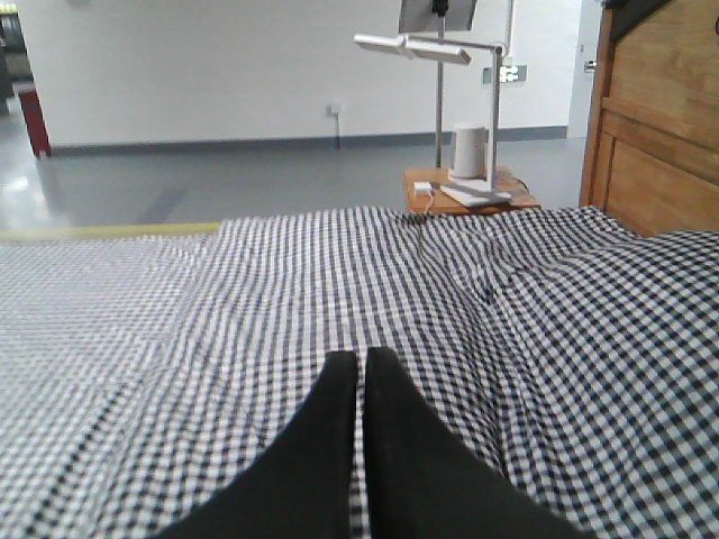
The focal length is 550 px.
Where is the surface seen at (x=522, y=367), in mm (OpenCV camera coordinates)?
(247, 175, 844)

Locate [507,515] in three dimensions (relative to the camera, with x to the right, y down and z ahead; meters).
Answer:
(0.017, 0.030, 0.063)

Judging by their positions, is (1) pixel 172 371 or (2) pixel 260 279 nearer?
(1) pixel 172 371

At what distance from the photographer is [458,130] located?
190.6 cm

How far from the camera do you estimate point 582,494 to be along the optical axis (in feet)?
2.079

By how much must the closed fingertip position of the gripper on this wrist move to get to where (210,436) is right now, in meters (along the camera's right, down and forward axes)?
(-0.182, 0.194, 0.560)

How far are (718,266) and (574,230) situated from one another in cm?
63.5

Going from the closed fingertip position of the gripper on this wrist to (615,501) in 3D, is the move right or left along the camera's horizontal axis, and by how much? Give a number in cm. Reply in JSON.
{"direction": "right", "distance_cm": 27.7}

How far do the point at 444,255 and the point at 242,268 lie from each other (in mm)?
455

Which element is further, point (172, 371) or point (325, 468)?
point (172, 371)

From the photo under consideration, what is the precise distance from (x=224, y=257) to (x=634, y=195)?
3.241 ft

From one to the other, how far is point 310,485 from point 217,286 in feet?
3.551

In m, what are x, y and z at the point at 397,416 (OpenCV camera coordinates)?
(0.006, 0.026, 0.087)

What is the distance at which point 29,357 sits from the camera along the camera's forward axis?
1020mm

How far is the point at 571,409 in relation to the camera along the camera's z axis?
2.424 ft

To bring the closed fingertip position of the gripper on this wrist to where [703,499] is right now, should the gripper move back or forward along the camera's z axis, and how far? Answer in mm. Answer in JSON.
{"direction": "forward", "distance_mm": 447}

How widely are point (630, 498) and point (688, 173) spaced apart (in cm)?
75.7

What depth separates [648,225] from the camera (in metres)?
1.290

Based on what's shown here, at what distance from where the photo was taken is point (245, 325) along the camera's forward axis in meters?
0.945

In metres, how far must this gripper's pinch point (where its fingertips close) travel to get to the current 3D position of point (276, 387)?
0.674

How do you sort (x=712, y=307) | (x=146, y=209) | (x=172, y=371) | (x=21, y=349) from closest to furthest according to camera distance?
(x=712, y=307) < (x=172, y=371) < (x=21, y=349) < (x=146, y=209)

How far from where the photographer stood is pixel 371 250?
46.48 inches

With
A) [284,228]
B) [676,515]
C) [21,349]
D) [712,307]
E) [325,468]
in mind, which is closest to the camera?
[325,468]

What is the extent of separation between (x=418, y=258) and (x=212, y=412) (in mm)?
570

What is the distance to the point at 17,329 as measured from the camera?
3.672 ft

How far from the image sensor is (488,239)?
1.320 meters

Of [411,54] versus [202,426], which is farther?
[411,54]
